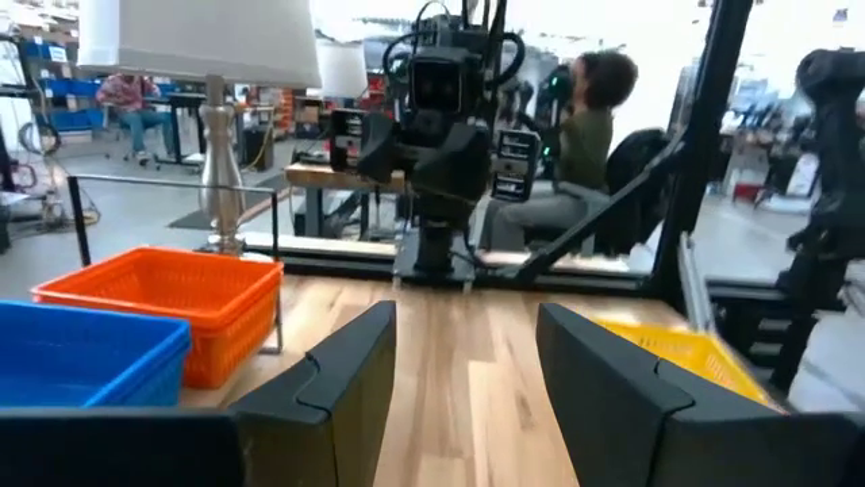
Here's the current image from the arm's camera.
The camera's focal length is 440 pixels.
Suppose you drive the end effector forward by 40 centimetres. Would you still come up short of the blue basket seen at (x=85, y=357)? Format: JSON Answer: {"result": false}
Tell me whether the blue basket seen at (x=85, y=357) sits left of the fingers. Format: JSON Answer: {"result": true}
